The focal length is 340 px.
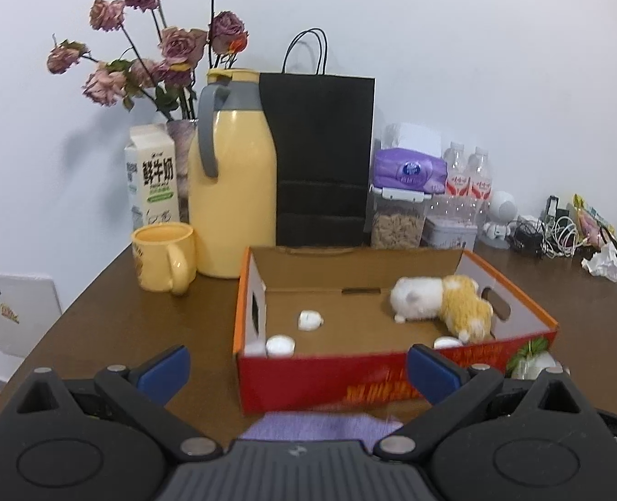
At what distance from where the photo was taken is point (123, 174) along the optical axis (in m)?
0.682

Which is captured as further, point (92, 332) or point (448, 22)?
point (448, 22)

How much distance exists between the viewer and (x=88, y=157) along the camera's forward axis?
2.163 feet

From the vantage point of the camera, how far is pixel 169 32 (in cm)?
40.6

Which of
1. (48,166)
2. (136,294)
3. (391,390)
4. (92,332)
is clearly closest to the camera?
(391,390)

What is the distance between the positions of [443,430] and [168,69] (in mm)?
540

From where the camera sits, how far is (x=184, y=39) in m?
0.409

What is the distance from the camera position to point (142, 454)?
5.0cm

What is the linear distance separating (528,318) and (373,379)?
8.51 inches

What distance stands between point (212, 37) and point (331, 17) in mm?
290

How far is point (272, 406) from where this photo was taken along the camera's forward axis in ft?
0.861

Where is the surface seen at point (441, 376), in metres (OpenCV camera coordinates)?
(0.046, 0.043, 0.104)

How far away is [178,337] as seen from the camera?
365mm

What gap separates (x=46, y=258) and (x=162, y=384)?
92.2 cm

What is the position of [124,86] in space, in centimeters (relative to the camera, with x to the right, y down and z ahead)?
(-30.6, -27.8, 46.3)

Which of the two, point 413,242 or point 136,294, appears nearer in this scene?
point 136,294

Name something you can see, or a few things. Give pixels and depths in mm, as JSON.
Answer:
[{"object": "yellow jug", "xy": [231, 196], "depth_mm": 464}]

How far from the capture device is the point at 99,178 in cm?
67.9
